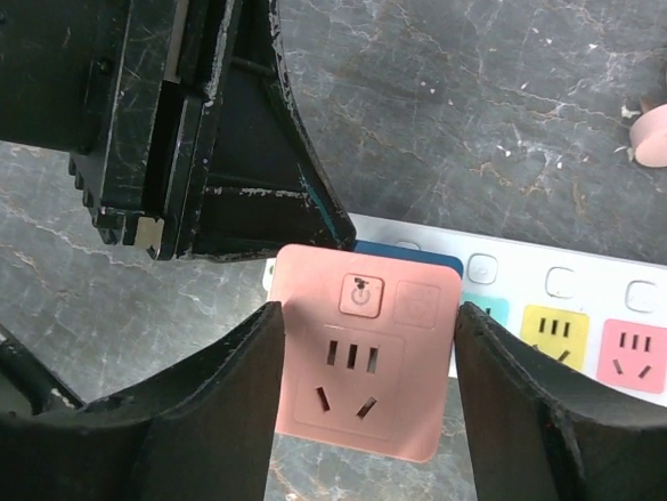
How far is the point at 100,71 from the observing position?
136 mm

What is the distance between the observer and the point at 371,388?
14.7cm

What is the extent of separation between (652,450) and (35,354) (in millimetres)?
369

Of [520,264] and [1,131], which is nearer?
[1,131]

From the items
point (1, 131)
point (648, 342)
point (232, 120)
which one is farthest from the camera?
point (648, 342)

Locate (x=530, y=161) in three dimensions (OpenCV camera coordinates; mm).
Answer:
(120, -54, 289)

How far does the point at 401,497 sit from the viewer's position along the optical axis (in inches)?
11.23

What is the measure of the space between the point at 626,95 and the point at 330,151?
0.183 metres

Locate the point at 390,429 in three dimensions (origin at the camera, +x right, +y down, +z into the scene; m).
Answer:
(0.017, 0.053, 0.146)

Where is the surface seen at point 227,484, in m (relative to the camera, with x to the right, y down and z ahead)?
(-0.019, 0.043, 0.091)

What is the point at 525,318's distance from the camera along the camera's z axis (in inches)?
9.99

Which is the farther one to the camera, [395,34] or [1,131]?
[395,34]

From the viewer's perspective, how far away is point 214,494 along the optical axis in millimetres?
85

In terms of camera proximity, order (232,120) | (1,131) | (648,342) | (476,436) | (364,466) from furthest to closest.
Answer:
(364,466), (648,342), (232,120), (1,131), (476,436)

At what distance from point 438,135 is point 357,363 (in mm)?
194

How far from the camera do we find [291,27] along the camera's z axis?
324 mm

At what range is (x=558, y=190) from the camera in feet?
0.935

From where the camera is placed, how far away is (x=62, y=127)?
0.140 metres

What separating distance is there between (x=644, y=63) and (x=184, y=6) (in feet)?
0.902

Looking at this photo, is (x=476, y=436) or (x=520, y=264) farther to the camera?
(x=520, y=264)

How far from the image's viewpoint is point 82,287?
33.3 cm
